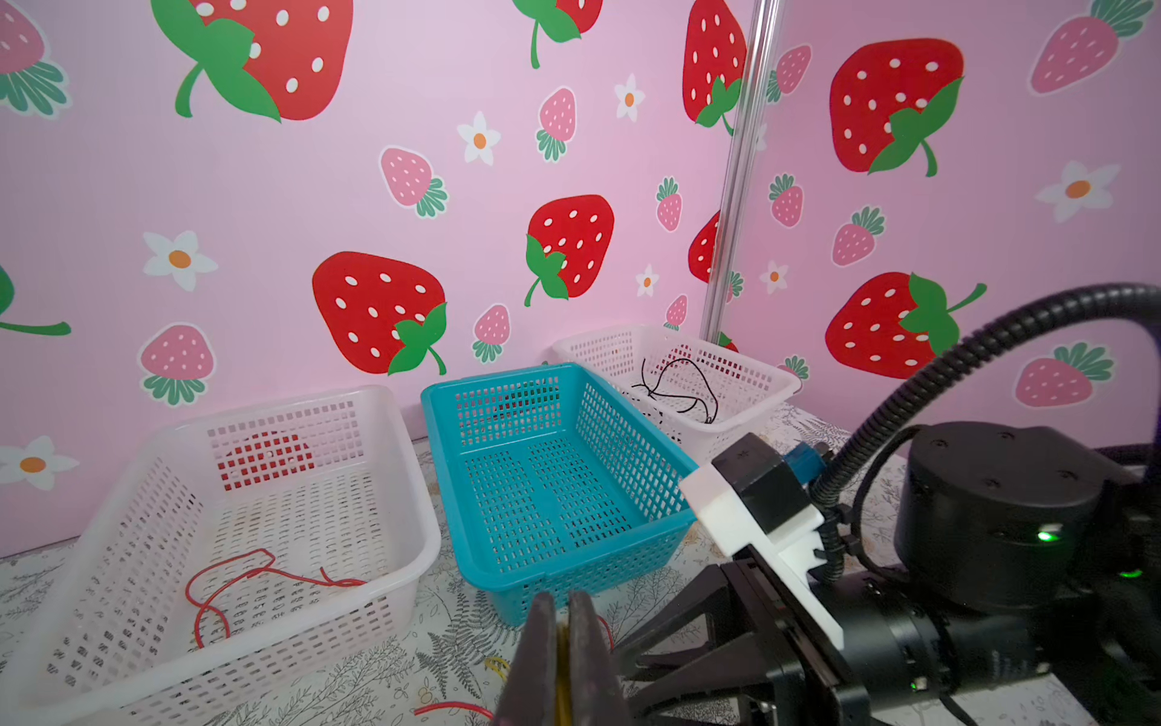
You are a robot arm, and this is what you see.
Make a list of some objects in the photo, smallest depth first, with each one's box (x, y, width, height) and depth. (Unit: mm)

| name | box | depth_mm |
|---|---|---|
| white plastic basket | [0, 387, 440, 339] | 556 |
| blue plastic basket | [422, 364, 274, 262] | 575 |
| white plastic basket | [553, 325, 248, 138] | 710 |

